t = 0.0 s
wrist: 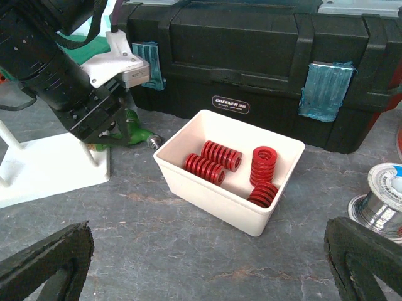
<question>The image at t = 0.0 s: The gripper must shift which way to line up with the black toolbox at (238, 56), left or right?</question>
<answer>Right</answer>
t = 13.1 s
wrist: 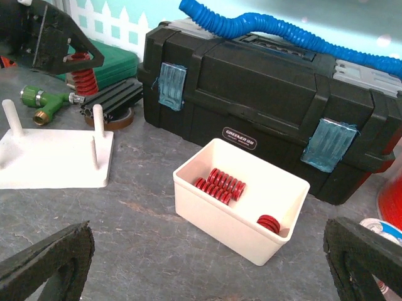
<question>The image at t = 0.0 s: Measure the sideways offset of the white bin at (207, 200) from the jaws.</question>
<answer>0.6 cm to the right</answer>
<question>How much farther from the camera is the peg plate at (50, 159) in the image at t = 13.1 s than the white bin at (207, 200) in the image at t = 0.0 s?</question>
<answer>7.3 cm</answer>
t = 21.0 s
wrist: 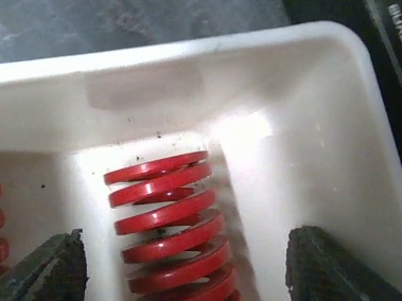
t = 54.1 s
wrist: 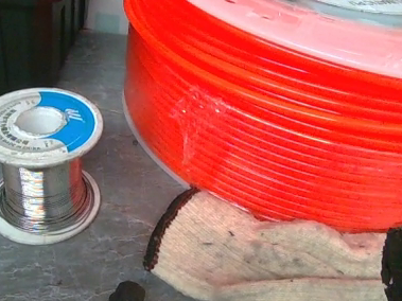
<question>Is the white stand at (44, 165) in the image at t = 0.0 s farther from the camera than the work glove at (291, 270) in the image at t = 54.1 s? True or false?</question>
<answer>True</answer>
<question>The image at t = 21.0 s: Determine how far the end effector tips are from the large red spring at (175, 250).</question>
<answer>0.8 cm</answer>
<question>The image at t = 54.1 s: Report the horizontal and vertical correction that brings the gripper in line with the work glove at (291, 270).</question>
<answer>6.0 cm to the right, 9.9 cm down</answer>
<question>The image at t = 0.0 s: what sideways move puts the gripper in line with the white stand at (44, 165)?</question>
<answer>23.7 cm to the left</answer>
